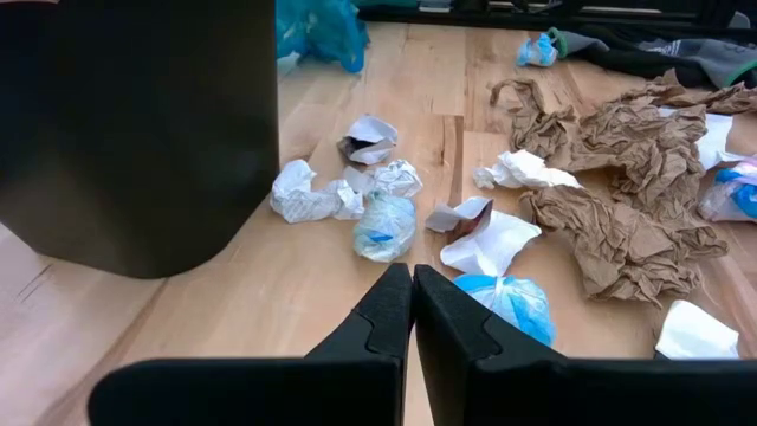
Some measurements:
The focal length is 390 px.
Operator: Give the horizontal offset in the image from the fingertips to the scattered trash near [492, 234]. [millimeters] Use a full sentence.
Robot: In the left-right direction, the scattered trash near [492, 234] is displaced from the claw by 62 millimeters right.
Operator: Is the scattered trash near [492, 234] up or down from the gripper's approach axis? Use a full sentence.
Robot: In the end effector's frame, pointing straight at the scattered trash near [492, 234] requires the gripper to move down.
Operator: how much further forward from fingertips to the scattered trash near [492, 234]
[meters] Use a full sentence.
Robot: The approach depth from the fingertips to the scattered trash near [492, 234] is about 0.136 meters.
